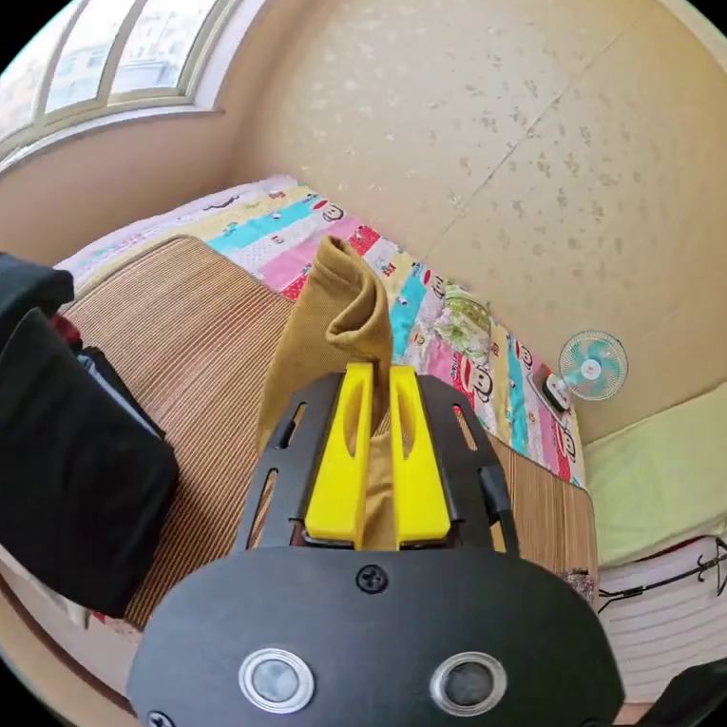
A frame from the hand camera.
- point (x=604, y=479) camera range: 152.5 centimetres
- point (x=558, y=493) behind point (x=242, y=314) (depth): 23.3 centimetres
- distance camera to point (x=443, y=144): 96.5 centimetres
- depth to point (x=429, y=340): 103.3 centimetres
